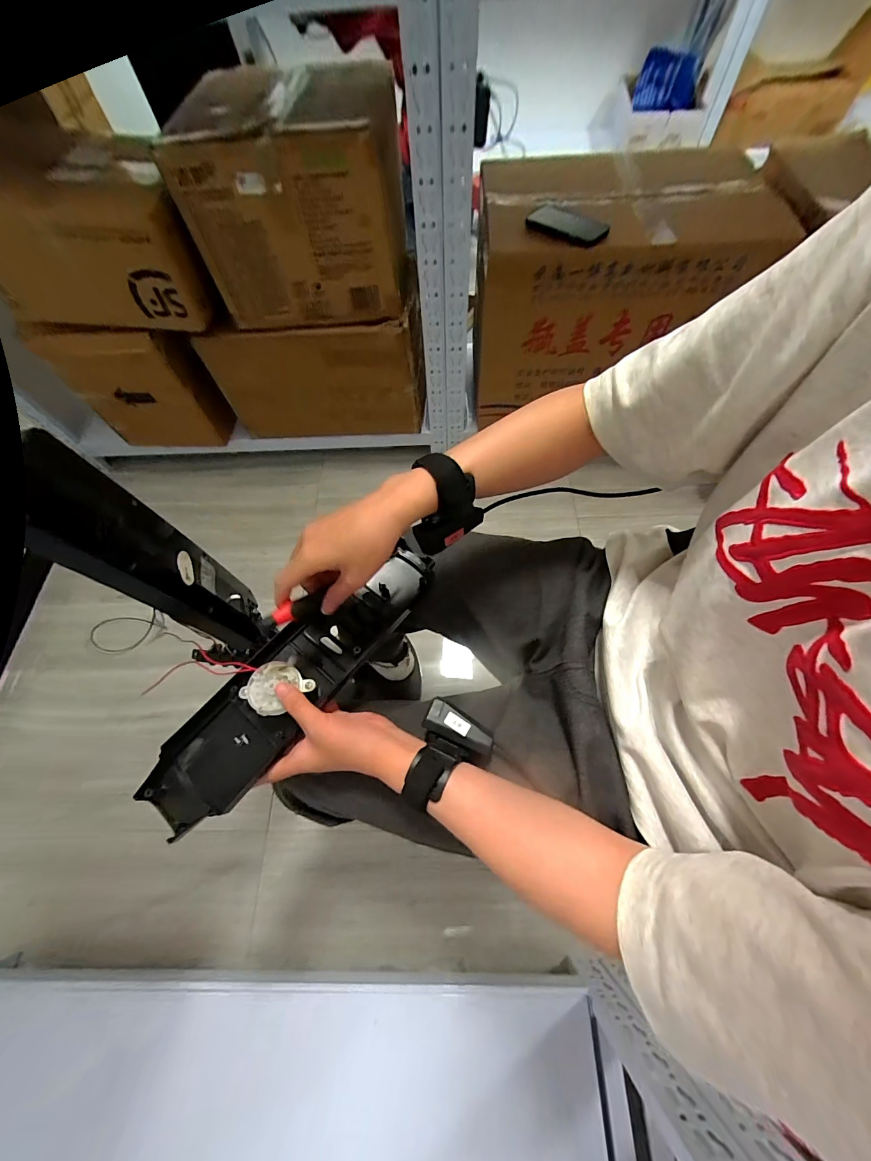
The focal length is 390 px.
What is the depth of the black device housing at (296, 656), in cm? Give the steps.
Edge pixels: (413, 551), (161, 817)
Physical size ≈ 38.9 cm
Apparent size = √((413 − 161)² + (817 − 551)²) = 366 px
Depth = focal length × physical size / apparent size = 390 × 38.9 / 366 = 41.5 cm
